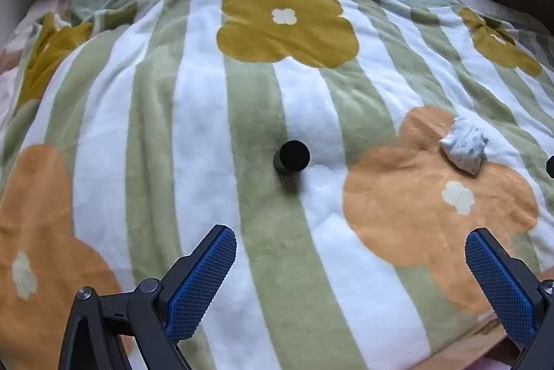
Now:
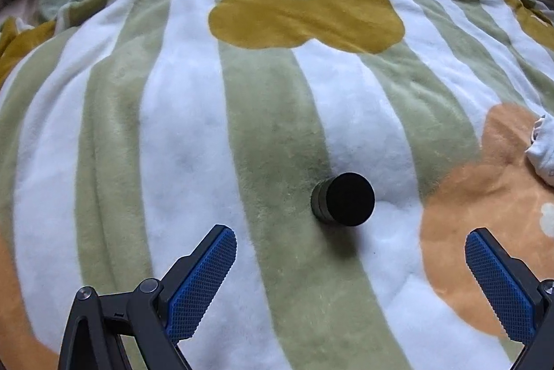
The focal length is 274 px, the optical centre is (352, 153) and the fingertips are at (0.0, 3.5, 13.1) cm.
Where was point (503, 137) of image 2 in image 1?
[419, 130]
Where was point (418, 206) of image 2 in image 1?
[344, 170]
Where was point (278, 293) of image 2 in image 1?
[247, 210]
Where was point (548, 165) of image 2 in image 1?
[456, 152]
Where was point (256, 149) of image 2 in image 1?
[243, 124]
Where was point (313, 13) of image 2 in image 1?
[292, 36]
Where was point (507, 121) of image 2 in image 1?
[425, 118]
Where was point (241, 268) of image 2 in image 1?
[227, 191]
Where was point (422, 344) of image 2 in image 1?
[335, 257]
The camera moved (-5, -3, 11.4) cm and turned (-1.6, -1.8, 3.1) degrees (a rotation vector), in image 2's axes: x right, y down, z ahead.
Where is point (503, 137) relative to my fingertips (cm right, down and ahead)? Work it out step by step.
In image 1: (419, 130)
Lens distortion: too large to triangulate
Estimated depth: about 23.6 cm
Right of the camera: about 14.6 cm
Down from the camera: about -1.6 cm
From the fingertips = (right, down, depth) - fingertips = (14.6, -1.6, 23.6) - (0.0, 3.5, 13.1) = (14.6, -5.1, 10.5) cm
Would the fingertips close on that exact spot? no
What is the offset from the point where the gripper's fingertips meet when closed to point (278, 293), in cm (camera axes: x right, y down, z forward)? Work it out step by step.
In image 1: (247, 210)
Lens distortion: too large to triangulate
Estimated depth: about 14.1 cm
Right of the camera: about -4.3 cm
Down from the camera: about 8.2 cm
From the fingertips = (right, down, depth) - fingertips = (-4.3, 8.2, 14.1) - (0.0, 3.5, 13.1) = (-4.3, 4.7, 1.0) cm
Would the fingertips close on that exact spot? no
